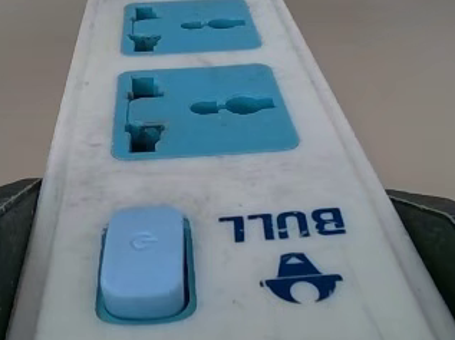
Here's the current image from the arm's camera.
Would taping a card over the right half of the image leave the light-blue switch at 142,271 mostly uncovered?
yes

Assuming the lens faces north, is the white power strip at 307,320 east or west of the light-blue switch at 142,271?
east

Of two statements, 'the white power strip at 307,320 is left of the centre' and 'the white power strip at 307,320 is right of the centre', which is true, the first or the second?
the second

